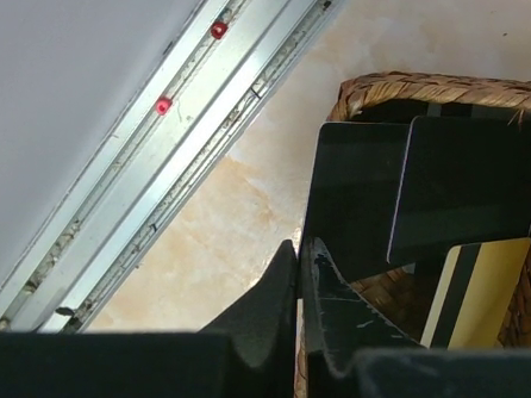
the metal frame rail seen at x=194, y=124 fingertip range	16 cm
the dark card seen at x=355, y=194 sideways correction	Right by 2 cm
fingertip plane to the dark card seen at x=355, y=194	3 cm
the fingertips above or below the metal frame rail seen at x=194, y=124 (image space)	Below
